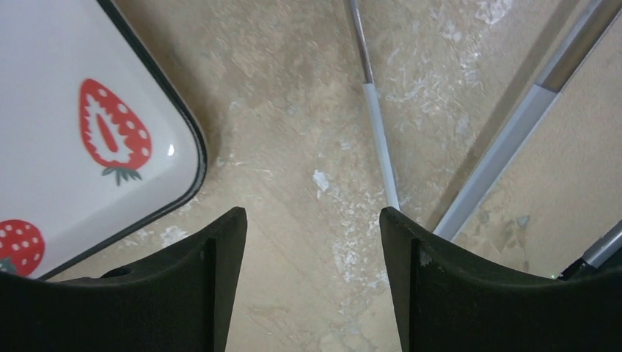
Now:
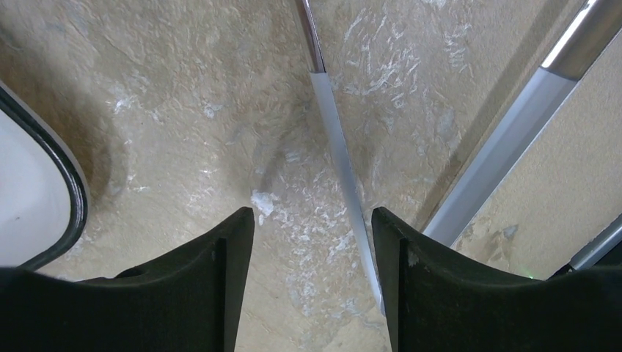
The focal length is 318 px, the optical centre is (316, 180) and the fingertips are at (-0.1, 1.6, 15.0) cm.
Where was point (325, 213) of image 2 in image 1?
[367, 192]
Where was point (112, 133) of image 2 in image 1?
[225, 123]
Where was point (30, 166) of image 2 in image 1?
[172, 143]
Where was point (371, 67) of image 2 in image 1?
[406, 82]
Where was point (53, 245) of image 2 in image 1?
[174, 201]
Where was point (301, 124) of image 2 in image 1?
[353, 121]
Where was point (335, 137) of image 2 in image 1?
[378, 134]
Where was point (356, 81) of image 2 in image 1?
[395, 92]
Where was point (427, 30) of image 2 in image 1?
[447, 57]
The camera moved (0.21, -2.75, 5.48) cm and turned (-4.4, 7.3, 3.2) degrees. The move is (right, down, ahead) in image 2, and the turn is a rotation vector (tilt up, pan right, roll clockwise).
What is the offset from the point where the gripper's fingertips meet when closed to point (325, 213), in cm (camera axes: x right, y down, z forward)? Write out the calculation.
Same point in image 1: (367, 192)
Lens distortion: small
Without the rotation = (367, 192) rotated by (4.4, -7.3, -3.2) degrees = (326, 166)
Parallax in y = 166 − 213 = -47 px
Pixels from centre = 166 − 180 = -14 px
Depth = (focal length × move down − pixels from centre × move ahead) / parallax = (318 × (-2.75) − (-14) × 5.48) / (-47) = (-874.5 − (-76.72)) / (-47) = -797.78 / (-47) = 17.0 cm
Right of the camera = (x − centre x) × depth / focal length = (325 − 316) × 17.0 / 318 = 0.5 cm
Down from the camera = (y − centre y) × depth / focal length = (213 − 180) × 17.0 / 318 = 1.8 cm
Offset = (right, down, depth) − fingertips = (0.5, 1.8, 17.0) − (-0.1, 1.6, 15.0) = (0.6, 0.2, 2.0) cm
Is that point where the fingertips would close? maybe
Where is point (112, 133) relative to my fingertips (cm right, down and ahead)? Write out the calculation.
Same point in image 1: (225, 123)
Lens distortion: small
Without the rotation = (225, 123) rotated by (4.4, -7.3, -3.2) degrees = (173, 101)
Parallax in x = 173 − 112 = 61 px
Pixels from centre = 173 − 316 = -143 px
Depth = (focal length × move right − pixels from centre × move ahead) / parallax = (318 × 0.21 − (-143) × 5.48) / 61 = (66.78 − (-783.64)) / 61 = 850.42 / 61 = 13.9 cm
Right of the camera = (x − centre x) × depth / focal length = (112 − 316) × 13.9 / 318 = -8.9 cm
Down from the camera = (y − centre y) × depth / focal length = (133 − 180) × 13.9 / 318 = -2.1 cm
Offset = (right, down, depth) − fingertips = (-8.9, -2.1, 13.9) − (-0.1, 1.6, 15.0) = (-8.8, -3.7, -1.1) cm
Is that point where the fingertips would close? no
